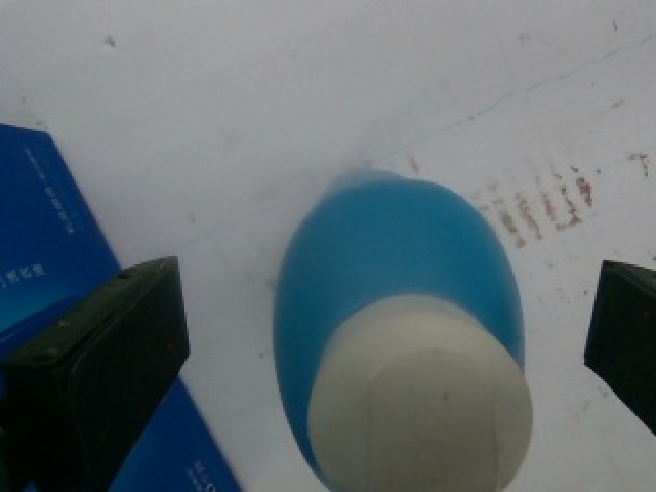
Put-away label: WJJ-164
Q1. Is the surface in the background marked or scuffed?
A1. Yes, it is.

Q2. The spot at pixel (216, 37) from the blue bottle at (398, 308), distance?
A2. 8.7in

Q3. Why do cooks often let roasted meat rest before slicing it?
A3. Resting helps the meat hold on to more of its juices when it is cut.

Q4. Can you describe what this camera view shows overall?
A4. A blue bottle with an off-white cap is seen from above, between two dark gripper fingers. The surface behind it is pale and scuffed, with some brownish marks. A blue item with light printing on it is at the left.

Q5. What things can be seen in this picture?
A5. There is a capped bottle, a flat blue printed item, two dark gripper fingers and a pale, marked surface.

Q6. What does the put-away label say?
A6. The put-away label says WJJ-164.

